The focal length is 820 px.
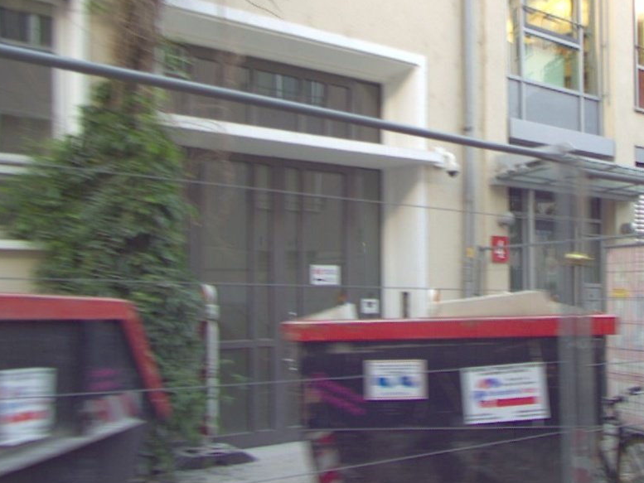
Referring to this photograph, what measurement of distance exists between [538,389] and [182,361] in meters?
5.17

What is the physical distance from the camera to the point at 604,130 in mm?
11334

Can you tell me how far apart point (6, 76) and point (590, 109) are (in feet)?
24.2

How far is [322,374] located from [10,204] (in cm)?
341

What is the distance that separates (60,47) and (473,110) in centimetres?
805

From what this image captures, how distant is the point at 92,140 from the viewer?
6859 mm

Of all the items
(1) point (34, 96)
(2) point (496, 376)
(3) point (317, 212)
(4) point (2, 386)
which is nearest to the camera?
(4) point (2, 386)

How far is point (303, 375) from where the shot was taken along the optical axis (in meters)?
4.45

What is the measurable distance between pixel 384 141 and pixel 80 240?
11.0ft

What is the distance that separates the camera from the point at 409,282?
907 centimetres

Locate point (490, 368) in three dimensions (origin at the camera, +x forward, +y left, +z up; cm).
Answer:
(442, -92, -67)

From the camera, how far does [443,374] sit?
173 inches

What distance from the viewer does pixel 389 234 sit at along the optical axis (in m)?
9.26

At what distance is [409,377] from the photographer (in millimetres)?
4448

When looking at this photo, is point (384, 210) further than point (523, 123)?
No

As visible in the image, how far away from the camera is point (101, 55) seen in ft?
6.82

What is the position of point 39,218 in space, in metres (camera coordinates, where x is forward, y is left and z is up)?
(6.47, 2.14, 0.17)

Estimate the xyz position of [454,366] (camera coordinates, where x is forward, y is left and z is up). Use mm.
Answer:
(4442, -730, -660)

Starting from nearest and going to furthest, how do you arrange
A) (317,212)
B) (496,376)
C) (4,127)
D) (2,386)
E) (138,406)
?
(2,386) < (496,376) < (138,406) < (4,127) < (317,212)

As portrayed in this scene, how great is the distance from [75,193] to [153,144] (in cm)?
86

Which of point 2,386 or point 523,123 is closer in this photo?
point 2,386

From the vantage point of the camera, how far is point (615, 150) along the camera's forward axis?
11.1 meters
